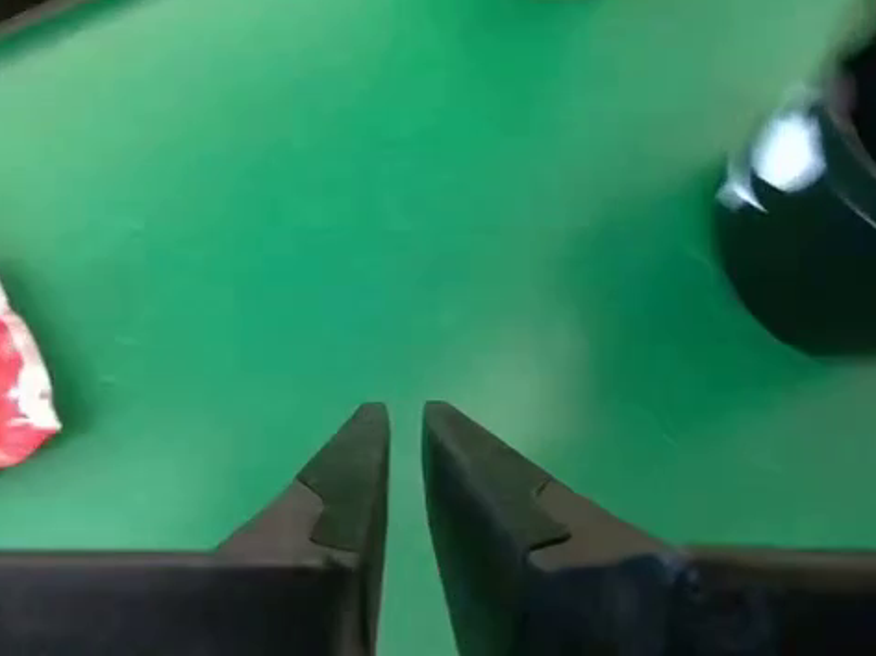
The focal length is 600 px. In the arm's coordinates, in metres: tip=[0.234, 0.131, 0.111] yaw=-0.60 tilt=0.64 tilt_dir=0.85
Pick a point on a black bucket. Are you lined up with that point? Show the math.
Black bucket: at (852, 232)
Where the gripper would land, going straight down: (358, 469)
Error right in the image ~ 0.151 m
Error up in the image ~ 0.068 m
Image right, in the arm's axes = (cos(yaw), sin(yaw)) = (cos(-0.60), sin(-0.60)) = (0.825, -0.565)
Image up, in the arm's axes = (-sin(yaw), cos(yaw)) = (0.565, 0.825)
Move = error right * image right + error up * image up = 0.151 * (0.825, -0.565) + 0.068 * (0.565, 0.825) = (0.163, -0.029) m
Goal = tip + move = (0.234, 0.131) + (0.163, -0.029) = (0.397, 0.102) m
Distance to move = sqrt(0.163**2 + (-0.029)**2) = 0.166 m
Lined up (within 0.02 m)? 0.166 >= 0.02, so no
